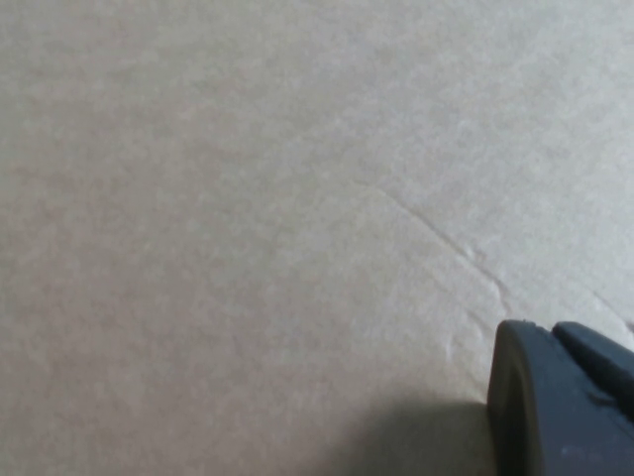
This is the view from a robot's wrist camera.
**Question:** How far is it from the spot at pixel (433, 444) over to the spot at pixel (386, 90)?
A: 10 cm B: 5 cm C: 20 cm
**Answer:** A: 10 cm

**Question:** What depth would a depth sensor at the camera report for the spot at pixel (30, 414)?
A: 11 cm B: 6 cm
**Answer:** A: 11 cm

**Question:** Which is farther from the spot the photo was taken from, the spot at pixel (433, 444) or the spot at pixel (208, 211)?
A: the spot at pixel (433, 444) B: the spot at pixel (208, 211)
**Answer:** B: the spot at pixel (208, 211)

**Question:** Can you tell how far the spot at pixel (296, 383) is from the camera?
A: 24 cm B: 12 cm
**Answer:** B: 12 cm

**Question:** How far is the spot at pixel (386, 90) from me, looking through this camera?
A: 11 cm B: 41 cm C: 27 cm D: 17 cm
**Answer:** D: 17 cm

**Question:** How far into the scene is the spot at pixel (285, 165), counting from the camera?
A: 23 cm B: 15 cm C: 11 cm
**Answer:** B: 15 cm

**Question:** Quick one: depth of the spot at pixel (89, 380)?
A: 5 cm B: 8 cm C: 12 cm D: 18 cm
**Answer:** C: 12 cm

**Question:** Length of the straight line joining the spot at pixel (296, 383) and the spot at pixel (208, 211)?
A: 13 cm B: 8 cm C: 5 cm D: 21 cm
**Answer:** C: 5 cm

